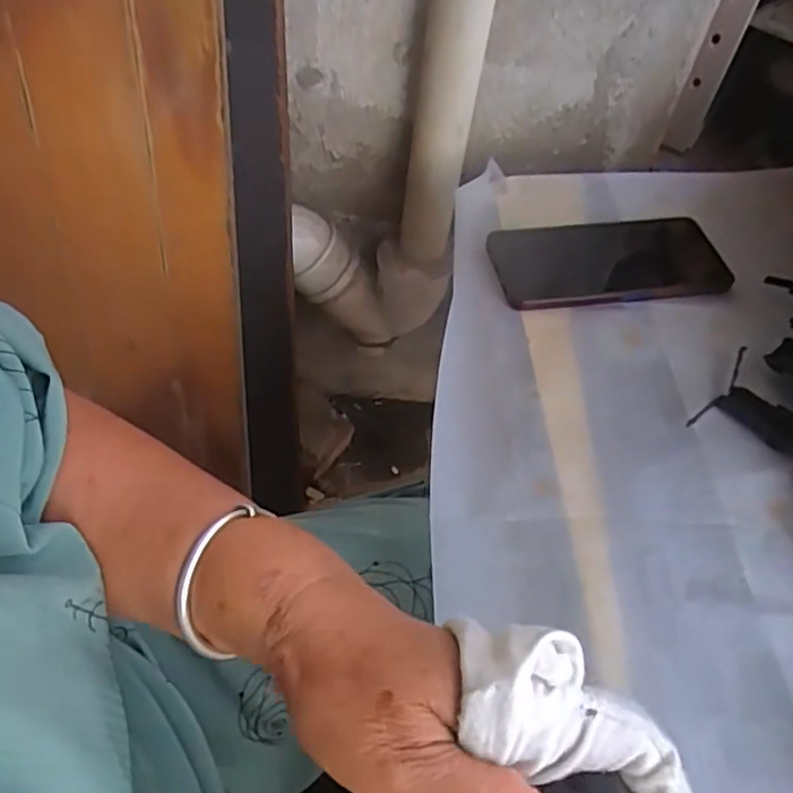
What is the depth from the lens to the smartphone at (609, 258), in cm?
51.2
